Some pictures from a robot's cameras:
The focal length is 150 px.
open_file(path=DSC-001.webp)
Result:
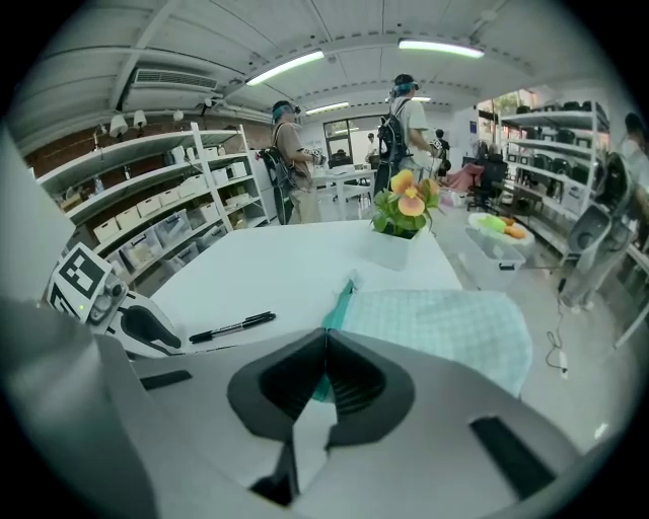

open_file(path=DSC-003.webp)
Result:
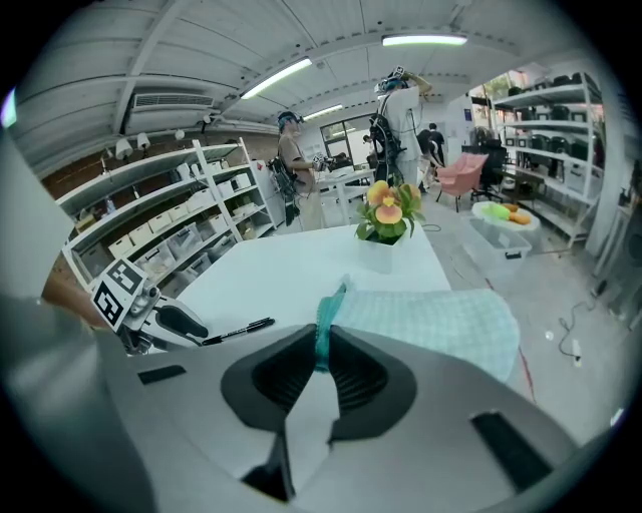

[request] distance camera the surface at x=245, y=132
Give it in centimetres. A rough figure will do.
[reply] 304 cm
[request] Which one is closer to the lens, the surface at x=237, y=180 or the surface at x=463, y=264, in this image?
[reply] the surface at x=463, y=264
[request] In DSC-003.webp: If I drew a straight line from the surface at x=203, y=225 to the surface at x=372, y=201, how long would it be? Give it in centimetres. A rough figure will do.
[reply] 233 cm
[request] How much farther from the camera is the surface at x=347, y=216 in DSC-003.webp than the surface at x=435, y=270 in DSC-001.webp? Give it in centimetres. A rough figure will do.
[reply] 153 cm
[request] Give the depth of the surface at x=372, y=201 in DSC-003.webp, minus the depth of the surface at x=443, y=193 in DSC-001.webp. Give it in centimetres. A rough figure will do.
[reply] -224 cm
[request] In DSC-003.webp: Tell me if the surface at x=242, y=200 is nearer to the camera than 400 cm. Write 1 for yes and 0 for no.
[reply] 1
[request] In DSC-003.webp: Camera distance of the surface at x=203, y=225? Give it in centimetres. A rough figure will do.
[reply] 175 cm
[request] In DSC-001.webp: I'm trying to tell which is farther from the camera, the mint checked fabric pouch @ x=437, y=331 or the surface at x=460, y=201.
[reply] the surface at x=460, y=201
